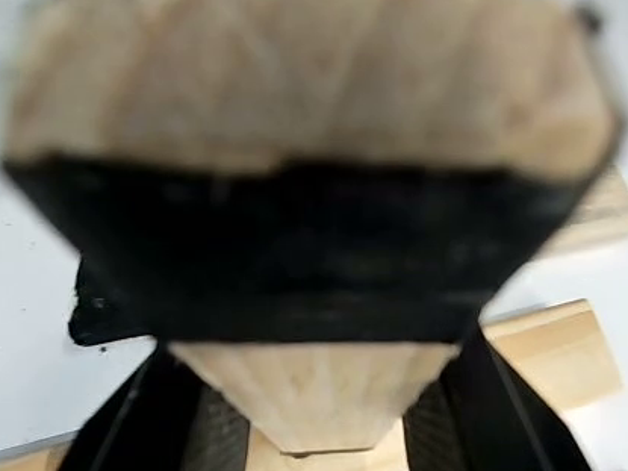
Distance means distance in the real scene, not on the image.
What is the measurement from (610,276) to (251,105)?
21.6 cm

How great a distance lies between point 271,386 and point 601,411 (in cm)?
15.6

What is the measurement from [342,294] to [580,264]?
196 mm

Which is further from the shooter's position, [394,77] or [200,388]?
[200,388]

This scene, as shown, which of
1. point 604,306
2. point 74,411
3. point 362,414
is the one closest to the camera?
point 362,414

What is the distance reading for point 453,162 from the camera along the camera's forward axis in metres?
0.03

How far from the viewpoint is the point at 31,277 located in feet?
0.57

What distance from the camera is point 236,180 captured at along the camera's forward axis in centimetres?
3.4

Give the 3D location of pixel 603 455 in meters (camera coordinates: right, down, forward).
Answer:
(0.103, 0.078, 0.153)

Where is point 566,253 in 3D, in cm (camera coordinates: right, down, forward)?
(11.6, 0.8, 20.3)

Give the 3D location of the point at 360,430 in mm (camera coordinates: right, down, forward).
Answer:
(10, 40, 92)

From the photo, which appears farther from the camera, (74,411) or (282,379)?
(74,411)

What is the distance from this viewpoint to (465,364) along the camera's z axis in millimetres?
67

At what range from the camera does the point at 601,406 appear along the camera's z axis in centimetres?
16.4

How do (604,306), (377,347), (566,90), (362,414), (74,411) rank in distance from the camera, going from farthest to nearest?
(604,306)
(74,411)
(362,414)
(377,347)
(566,90)

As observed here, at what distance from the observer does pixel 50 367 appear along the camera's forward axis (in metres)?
0.15

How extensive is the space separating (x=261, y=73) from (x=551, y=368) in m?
0.17

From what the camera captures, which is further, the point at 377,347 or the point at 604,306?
the point at 604,306

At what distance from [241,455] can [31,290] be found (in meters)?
0.12

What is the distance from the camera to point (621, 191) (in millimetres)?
227

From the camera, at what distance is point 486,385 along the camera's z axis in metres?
0.06

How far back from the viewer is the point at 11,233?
18.3 centimetres

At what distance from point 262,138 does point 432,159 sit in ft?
0.04
